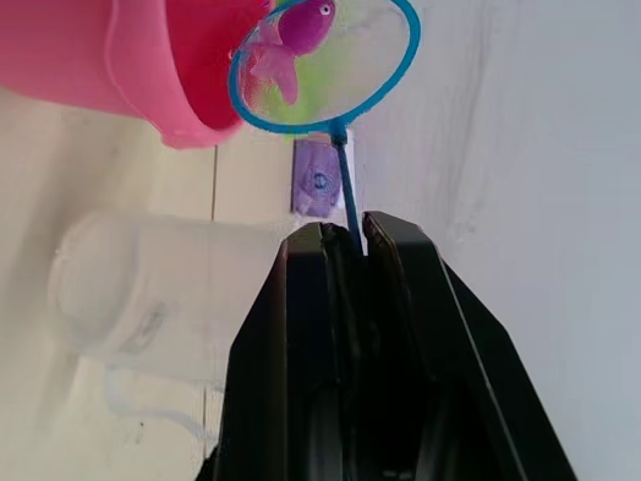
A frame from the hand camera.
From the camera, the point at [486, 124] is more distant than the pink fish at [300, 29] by fifty-six centimetres.
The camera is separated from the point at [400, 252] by seven centimetres.
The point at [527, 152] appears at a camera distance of seventy-two centimetres.
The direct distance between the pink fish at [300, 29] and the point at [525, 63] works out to sixty-three centimetres.
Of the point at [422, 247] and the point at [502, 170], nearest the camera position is the point at [422, 247].
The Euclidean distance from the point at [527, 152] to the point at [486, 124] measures eight centimetres.
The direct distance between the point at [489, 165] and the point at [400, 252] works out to seventy-two centimetres.
